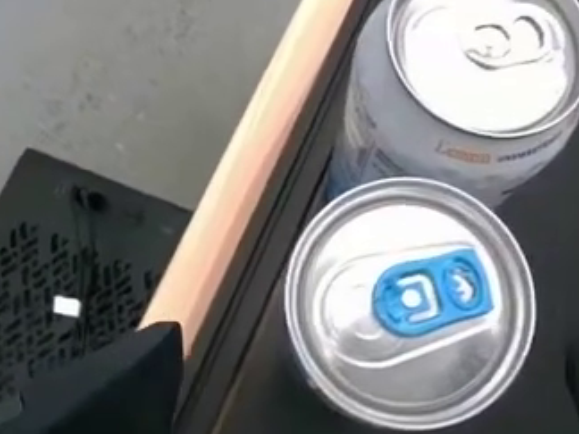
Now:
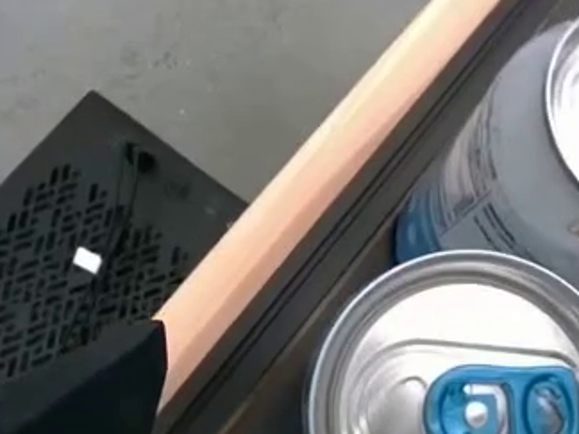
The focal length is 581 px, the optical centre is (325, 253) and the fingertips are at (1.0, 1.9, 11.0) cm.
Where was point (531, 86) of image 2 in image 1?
[380, 46]
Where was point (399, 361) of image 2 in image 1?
[345, 276]
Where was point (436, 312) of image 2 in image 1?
[362, 234]
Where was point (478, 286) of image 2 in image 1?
[387, 208]
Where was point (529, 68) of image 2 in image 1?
[376, 32]
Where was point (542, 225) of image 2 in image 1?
[418, 154]
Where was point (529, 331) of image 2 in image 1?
[433, 230]
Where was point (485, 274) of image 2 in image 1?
[388, 197]
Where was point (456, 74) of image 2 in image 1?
[342, 49]
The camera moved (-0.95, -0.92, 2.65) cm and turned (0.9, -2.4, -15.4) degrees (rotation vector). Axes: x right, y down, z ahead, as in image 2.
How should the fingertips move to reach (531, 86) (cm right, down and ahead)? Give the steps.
Match in image 1: (380, 46)
Lens distortion: small
Without the rotation = (380, 46) rotated by (-0.9, 2.4, 15.4) degrees = (456, 80)
Disparity in x = 456 - 531 = -75 px
Pixels from centre = 456 - 325 = 131 px
Depth = (focal length * move right - pixels from centre * move ahead) / disparity = (581 * (-0.95) - 131 * 2.65) / (-75) = (-551.95 - 347.15) / (-75) = -899.1 / (-75) = 12.0 cm
Right of the camera = (x - centre x) * depth / focal length = (531 - 325) * 12.0 / 581 = 4.3 cm
Down from the camera = (y - centre y) * depth / focal length = (86 - 253) * 12.0 / 581 = -3.4 cm
From the fingertips = (right, down, depth) - fingertips = (4.3, -3.4, 12.0) - (1.0, 1.9, 11.0) = (3.3, -5.3, 1.0) cm
Between the fingers? no
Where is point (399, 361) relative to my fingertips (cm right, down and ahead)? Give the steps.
Match in image 1: (345, 276)
Lens distortion: small
Without the rotation = (345, 276) rotated by (-0.9, 2.4, 15.4) degrees = (361, 293)
Disparity in y = 293 - 361 = -68 px
Pixels from centre = 293 - 253 = 40 px
Depth = (focal length * move down - pixels from centre * move ahead) / disparity = (581 * (-0.92) - 40 * 2.65) / (-68) = (-534.52 - 106) / (-68) = -640.52 / (-68) = 9.4 cm
Right of the camera = (x - centre x) * depth / focal length = (399 - 325) * 9.4 / 581 = 1.2 cm
Down from the camera = (y - centre y) * depth / focal length = (361 - 253) * 9.4 / 581 = 1.7 cm
From the fingertips = (right, down, depth) - fingertips = (1.2, 1.7, 9.4) - (1.0, 1.9, 11.0) = (0.2, -0.2, -1.6) cm
Between the fingers? yes
